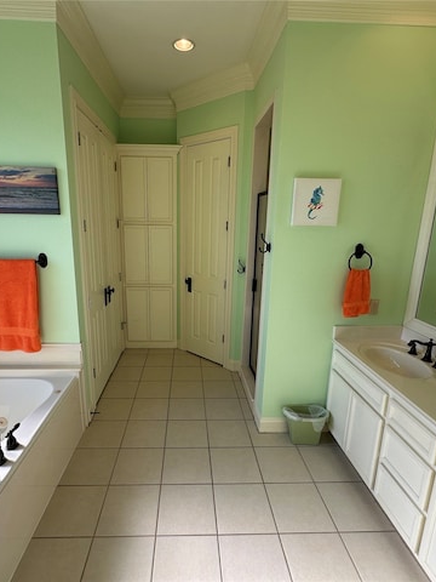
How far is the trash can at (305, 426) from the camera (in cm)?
210.2
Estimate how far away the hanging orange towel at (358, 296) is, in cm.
191.5
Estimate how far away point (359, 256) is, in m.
1.948
